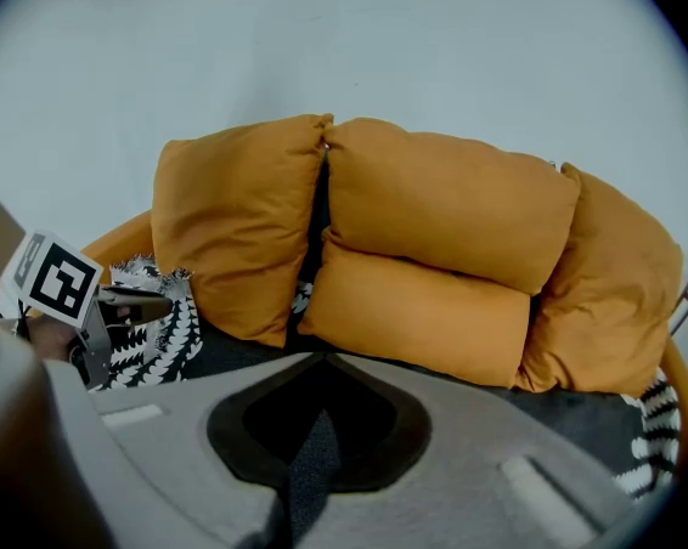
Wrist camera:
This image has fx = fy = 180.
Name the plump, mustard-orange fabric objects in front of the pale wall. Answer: They are cushions or pillows.
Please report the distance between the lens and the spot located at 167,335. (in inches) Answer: 9.8
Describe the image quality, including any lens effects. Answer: The image is a bit soft, with wide-angle distortion and darkened corners.
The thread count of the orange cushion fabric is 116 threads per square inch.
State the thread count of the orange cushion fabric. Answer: 116 threads per square inch
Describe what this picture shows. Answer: Four mustard-orange cushions rest on a dark seat with black-and-white patterned fabric at its sides, against a pale wall, with a grey device in the foreground and a black-and-white square tag at the left.
